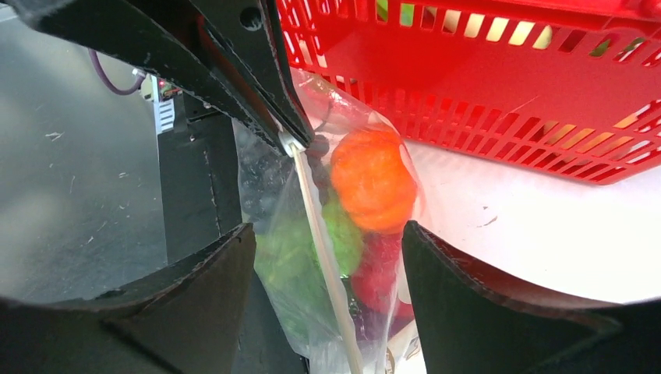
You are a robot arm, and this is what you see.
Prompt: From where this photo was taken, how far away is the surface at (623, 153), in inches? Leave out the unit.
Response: 11.5

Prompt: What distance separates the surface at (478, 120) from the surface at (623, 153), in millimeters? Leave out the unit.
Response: 128

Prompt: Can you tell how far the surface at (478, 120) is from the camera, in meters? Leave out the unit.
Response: 0.315

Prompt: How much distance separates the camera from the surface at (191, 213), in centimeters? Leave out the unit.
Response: 40.9

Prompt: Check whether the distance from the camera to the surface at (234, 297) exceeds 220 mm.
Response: No.

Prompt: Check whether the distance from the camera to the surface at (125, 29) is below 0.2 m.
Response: Yes.

